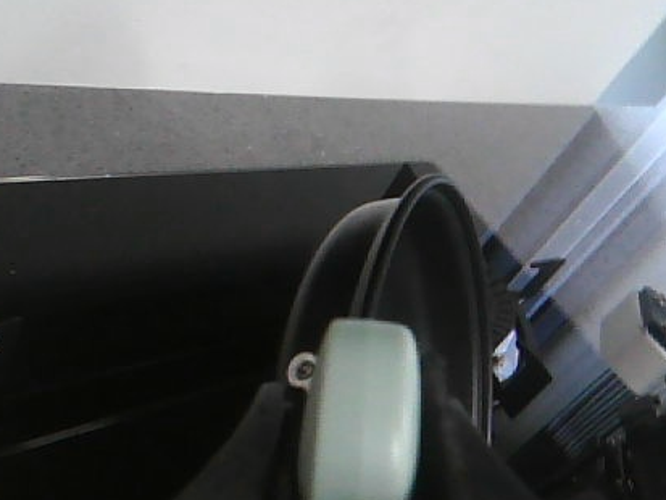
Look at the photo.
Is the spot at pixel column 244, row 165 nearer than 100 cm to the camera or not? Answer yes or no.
Yes.
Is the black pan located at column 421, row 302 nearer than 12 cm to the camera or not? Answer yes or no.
No.
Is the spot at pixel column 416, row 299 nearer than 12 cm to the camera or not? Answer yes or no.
No.
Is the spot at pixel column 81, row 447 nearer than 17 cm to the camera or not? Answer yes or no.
No.
